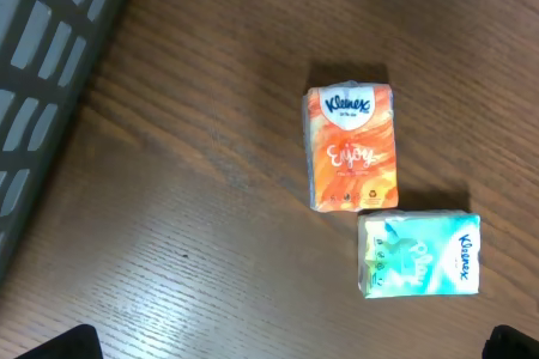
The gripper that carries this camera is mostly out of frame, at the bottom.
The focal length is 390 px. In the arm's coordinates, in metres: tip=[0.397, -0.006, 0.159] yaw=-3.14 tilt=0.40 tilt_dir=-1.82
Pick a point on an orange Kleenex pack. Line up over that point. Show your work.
Orange Kleenex pack: pixel (349, 108)
Going straight down, the gripper lands at: (261, 245)
Gap right in the image ≈ 0.049 m
Gap up in the image ≈ 0.087 m
Image right, in the arm's axes = (cos(yaw), sin(yaw)) = (cos(-3.14), sin(-3.14)) = (-1.000, -0.002)
Image up, in the arm's axes = (-sin(yaw), cos(yaw)) = (0.002, -1.000)
Move = gap right · image right + gap up · image up = 0.049 · (-1.000, -0.002) + 0.087 · (0.002, -1.000) = (-0.049, -0.087) m
Target = tip + move = (0.397, -0.006) + (-0.049, -0.087) = (0.348, -0.093) m
Length of the move = √((-0.049)² + (-0.087)²) = 0.100 m
Lined up before the move (within 0.02 m)? 0.100 ≥ 0.02, so no
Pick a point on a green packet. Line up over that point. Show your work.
Green packet: pixel (418, 245)
Going straight down, the gripper lands at: (261, 245)
Gap right in the image ≈ 0.094 m
Gap up in the image ≈ 0.005 m
Image right, in the arm's axes = (cos(yaw), sin(yaw)) = (cos(-3.14), sin(-3.14)) = (-1.000, -0.002)
Image up, in the arm's axes = (-sin(yaw), cos(yaw)) = (0.002, -1.000)
Move = gap right · image right + gap up · image up = 0.094 · (-1.000, -0.002) + 0.005 · (0.002, -1.000) = (-0.094, -0.005) m
Target = tip + move = (0.397, -0.006) + (-0.094, -0.005) = (0.303, -0.011) m
Length of the move = √((-0.094)² + (-0.005)²) = 0.094 m
Lined up before the move (within 0.02 m)? 0.094 ≥ 0.02, so no
